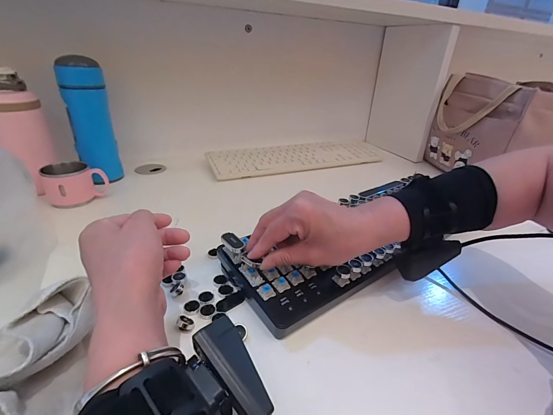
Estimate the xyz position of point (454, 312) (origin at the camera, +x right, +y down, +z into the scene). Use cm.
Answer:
(19.7, 11.6, 31.7)

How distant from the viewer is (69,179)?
0.465m

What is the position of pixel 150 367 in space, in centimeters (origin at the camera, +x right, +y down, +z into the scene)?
(-6.9, 8.8, 16.1)

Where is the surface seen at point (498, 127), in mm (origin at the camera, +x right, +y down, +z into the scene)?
(440, -159, 568)

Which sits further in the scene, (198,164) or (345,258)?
(198,164)

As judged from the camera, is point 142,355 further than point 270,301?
No

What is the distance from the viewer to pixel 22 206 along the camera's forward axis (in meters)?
0.348

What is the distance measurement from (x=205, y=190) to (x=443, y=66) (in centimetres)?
61.8

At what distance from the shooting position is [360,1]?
0.502 metres

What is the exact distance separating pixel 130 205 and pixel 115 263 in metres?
0.406

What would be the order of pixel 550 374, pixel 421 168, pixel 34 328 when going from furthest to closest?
pixel 421 168 > pixel 550 374 > pixel 34 328

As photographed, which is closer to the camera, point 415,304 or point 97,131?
point 415,304

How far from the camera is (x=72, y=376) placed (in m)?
0.218

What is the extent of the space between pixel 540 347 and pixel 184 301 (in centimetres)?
36.1

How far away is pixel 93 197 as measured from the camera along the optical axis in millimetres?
496

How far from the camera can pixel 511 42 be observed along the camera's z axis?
103.6 centimetres

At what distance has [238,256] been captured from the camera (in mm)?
327

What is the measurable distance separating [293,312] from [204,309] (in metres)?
0.092

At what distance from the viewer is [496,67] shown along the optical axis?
1.161 meters

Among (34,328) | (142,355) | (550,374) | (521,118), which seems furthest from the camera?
(521,118)

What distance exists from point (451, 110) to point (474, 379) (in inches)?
23.68

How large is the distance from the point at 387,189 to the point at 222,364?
0.398 metres

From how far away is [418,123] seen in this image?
2.516 feet
